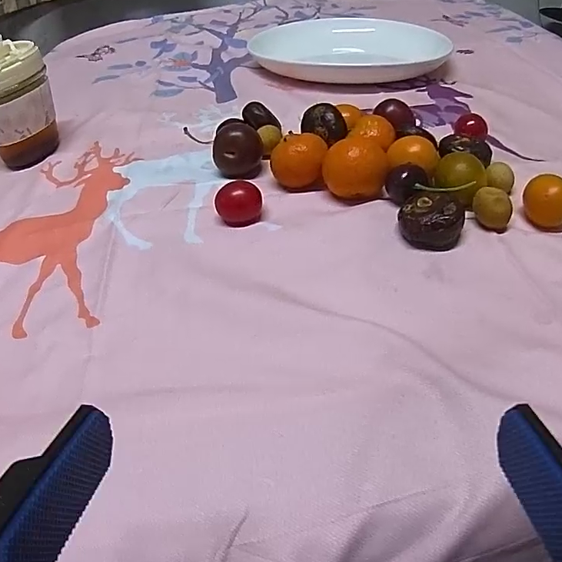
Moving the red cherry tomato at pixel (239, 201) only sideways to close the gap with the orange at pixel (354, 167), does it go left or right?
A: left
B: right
B
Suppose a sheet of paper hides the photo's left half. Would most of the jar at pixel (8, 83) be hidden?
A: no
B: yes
B
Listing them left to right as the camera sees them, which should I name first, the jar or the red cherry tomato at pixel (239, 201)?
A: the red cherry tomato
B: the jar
B
